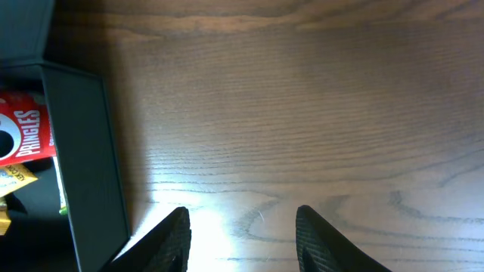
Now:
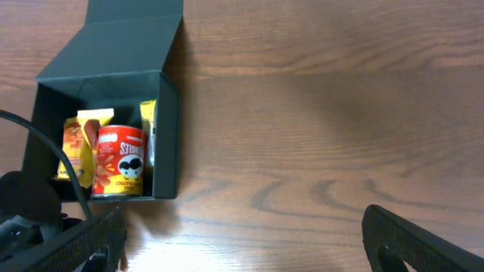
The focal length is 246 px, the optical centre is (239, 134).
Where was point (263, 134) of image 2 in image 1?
[249, 134]
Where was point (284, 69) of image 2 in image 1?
[282, 19]
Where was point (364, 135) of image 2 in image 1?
[397, 130]
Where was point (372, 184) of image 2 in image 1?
[398, 198]
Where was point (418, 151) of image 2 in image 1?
[466, 150]
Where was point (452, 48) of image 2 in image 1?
out of view
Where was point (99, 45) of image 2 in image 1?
out of view
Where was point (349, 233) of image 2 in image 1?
hidden
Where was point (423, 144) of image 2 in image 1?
[474, 140]
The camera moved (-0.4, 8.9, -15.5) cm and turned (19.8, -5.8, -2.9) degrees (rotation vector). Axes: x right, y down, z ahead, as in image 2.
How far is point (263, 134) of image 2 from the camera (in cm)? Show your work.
Match in image 1: (249, 134)
Lens distortion: small
With the camera's turn undone = (249, 134) rotated by (-19.8, 5.8, 2.9) degrees = (274, 224)
Disparity in y = 224 - 134 = 90 px
Pixels from centre = 224 - 134 = 90 px
Depth = (focal length × move down - pixels from centre × move ahead) / disparity = (246 × 8.9 - 90 × (-15.5)) / 90 = (2189.4 - (-1395)) / 90 = 3584.4 / 90 = 39.8 cm
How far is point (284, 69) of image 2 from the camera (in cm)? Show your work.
Match in image 1: (282, 19)
Lens distortion: small
With the camera's turn undone = (282, 19) rotated by (-19.8, 5.8, 2.9) degrees = (307, 113)
Disparity in y = 113 - 69 = 44 px
Pixels from centre = 113 - 134 = -21 px
Depth = (focal length × move down - pixels from centre × move ahead) / disparity = (246 × 8.9 - (-21) × (-15.5)) / 44 = (2189.4 - 325.5) / 44 = 1863.9 / 44 = 42.4 cm
